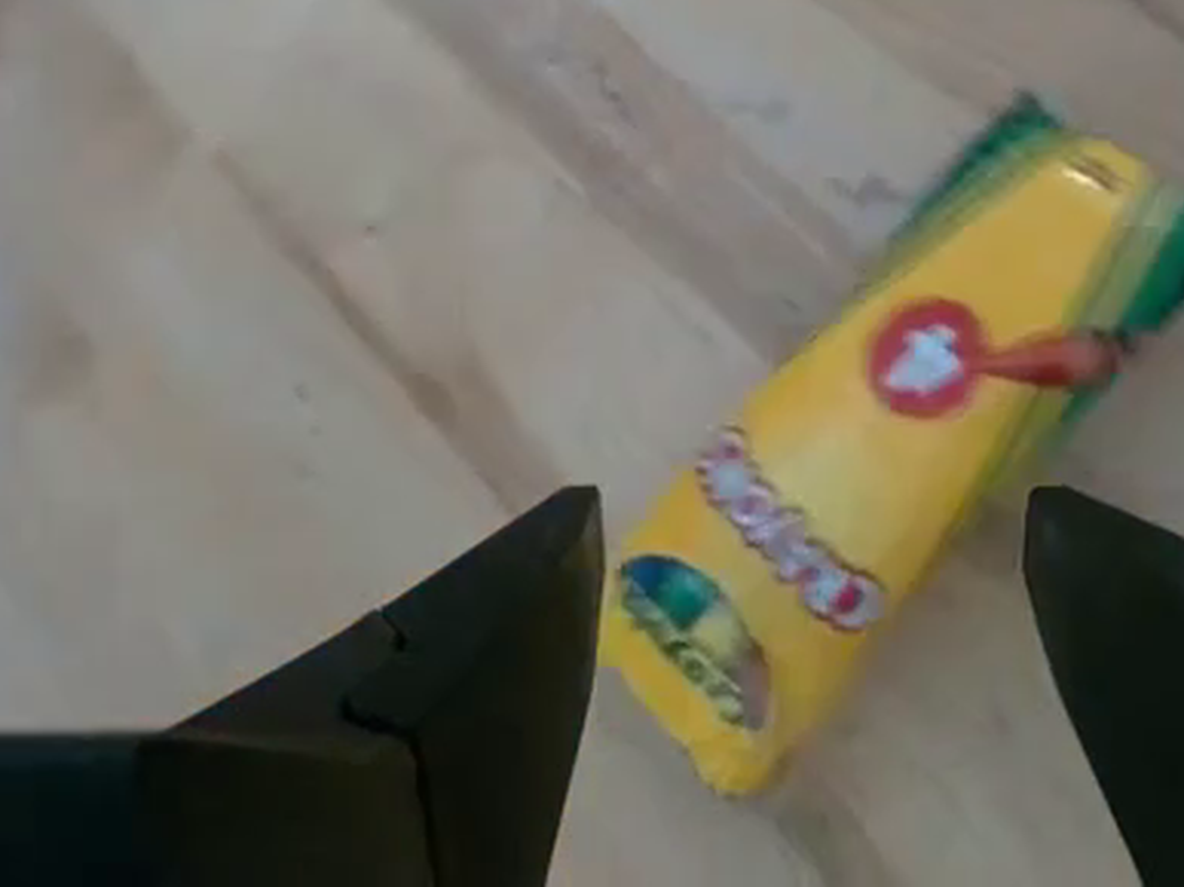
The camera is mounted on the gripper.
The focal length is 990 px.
Question: Quick one: is the yellow packet located at <888, 460> under 6 cm wide?
Answer: yes

Question: Before I go further, how long is the yellow packet located at <888, 460> in centimeters?
Answer: 8.9 cm

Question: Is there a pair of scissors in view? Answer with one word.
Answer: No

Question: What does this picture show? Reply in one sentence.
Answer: A yellow packet with green edges and a red design lies on a pale wooden surface, with the dark jaws of a gripper in the foreground.

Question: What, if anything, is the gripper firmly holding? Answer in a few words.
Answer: Nothing; its jaws are open.

